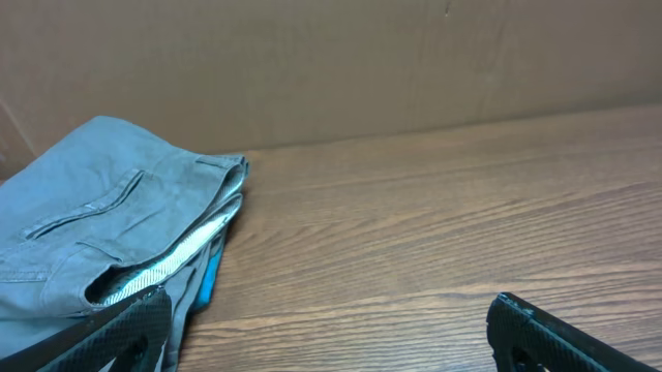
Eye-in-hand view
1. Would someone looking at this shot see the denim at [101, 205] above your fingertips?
yes
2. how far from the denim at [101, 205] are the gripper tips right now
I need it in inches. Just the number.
13.6
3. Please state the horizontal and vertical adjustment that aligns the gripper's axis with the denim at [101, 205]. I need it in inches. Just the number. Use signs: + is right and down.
[-9.4, 3.8]
